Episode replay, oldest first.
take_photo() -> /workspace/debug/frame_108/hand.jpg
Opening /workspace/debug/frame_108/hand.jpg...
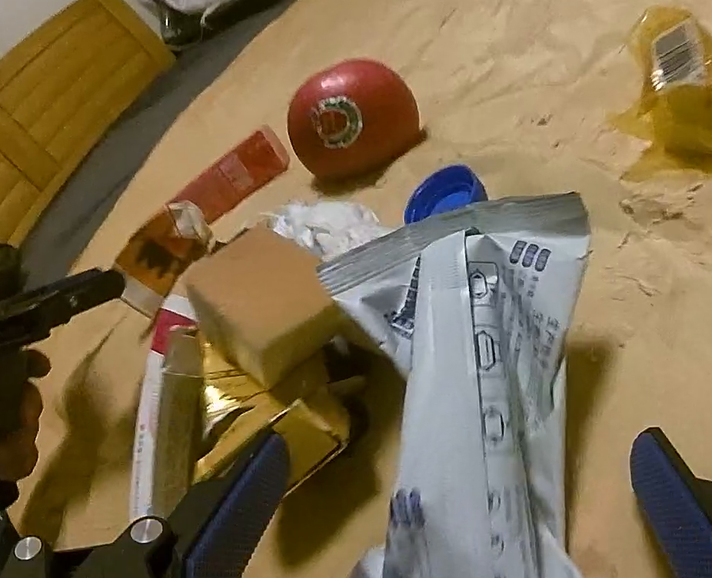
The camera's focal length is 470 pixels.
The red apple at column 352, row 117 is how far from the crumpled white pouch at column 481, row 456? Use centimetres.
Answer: 18.3
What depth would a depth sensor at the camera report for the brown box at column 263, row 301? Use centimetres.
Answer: 14.9
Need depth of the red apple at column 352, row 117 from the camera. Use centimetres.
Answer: 23.0
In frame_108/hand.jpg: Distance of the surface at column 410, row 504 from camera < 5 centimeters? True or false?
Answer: false
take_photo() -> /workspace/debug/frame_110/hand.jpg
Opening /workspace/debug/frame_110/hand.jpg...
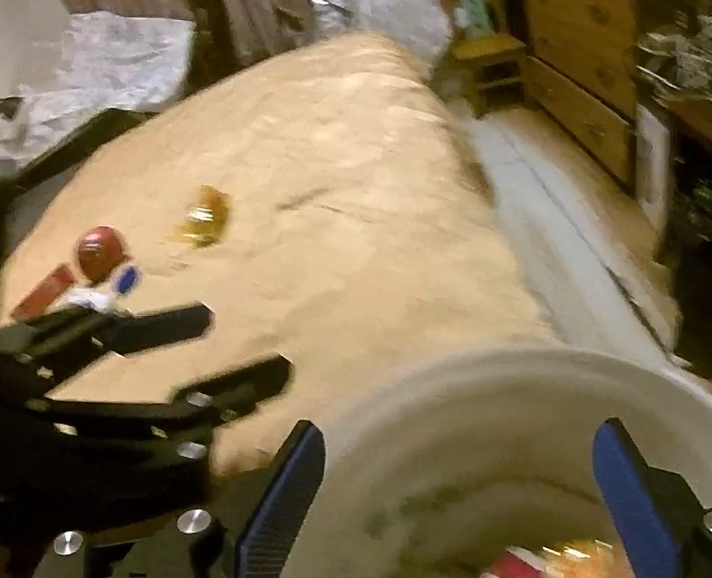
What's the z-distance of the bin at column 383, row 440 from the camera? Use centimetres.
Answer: 27.4
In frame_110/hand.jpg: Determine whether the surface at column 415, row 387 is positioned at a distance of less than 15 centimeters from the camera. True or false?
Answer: false
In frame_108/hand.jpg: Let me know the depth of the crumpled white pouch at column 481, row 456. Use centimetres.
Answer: 10.1
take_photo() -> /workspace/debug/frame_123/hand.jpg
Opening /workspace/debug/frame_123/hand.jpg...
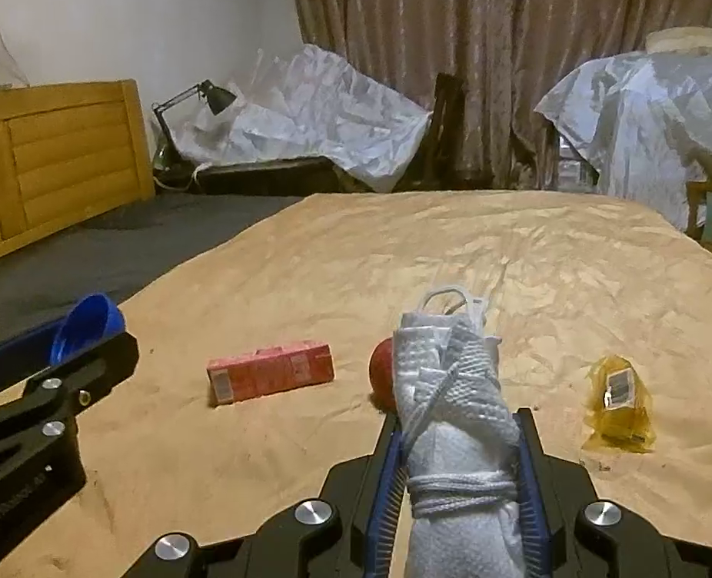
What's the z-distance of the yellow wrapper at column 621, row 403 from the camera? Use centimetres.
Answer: 34.2
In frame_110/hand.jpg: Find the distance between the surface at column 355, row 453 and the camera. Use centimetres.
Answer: 26.5
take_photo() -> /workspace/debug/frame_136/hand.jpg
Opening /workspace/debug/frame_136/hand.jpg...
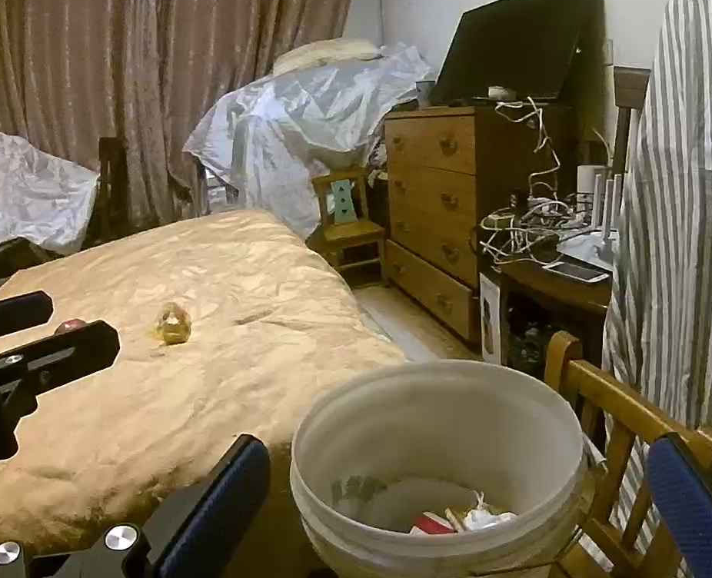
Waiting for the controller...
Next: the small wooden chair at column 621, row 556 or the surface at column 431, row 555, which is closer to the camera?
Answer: surface at column 431, row 555
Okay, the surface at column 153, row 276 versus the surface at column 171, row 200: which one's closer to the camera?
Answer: surface at column 153, row 276
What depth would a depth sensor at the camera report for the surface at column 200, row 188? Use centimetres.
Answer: 277.4
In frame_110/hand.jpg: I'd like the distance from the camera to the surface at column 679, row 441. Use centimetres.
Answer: 20.4
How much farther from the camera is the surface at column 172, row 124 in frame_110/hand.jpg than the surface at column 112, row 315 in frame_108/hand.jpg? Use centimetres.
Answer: 84.7
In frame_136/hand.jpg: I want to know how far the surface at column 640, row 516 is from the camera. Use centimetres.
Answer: 38.8
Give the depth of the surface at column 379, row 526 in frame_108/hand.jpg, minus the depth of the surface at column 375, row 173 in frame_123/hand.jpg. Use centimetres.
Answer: -190.5
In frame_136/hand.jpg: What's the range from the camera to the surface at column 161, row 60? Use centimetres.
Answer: 256.8
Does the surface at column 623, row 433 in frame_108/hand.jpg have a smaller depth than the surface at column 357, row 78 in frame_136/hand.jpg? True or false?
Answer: true
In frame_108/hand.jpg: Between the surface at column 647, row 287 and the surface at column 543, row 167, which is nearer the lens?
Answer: surface at column 647, row 287
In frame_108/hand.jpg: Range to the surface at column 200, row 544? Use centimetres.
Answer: 7.7
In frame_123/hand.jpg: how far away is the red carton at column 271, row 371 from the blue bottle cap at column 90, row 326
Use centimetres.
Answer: 31.2
